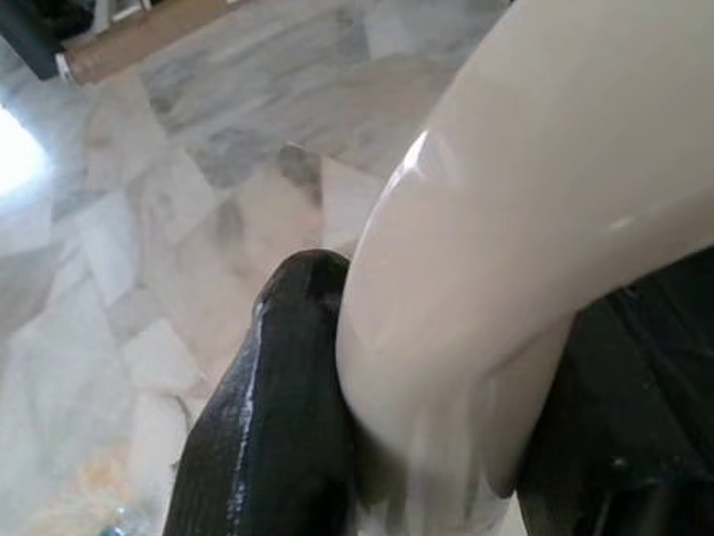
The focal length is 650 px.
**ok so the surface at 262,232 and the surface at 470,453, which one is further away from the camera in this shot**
surface at 262,232

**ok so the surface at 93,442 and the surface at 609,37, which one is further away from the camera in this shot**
surface at 93,442

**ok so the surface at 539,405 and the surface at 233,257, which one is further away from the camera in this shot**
surface at 233,257

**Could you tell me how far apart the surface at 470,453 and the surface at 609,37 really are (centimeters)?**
5.4

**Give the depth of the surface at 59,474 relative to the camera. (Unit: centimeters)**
104.8

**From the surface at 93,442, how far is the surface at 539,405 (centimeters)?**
112.4

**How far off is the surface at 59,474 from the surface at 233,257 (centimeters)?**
47.5

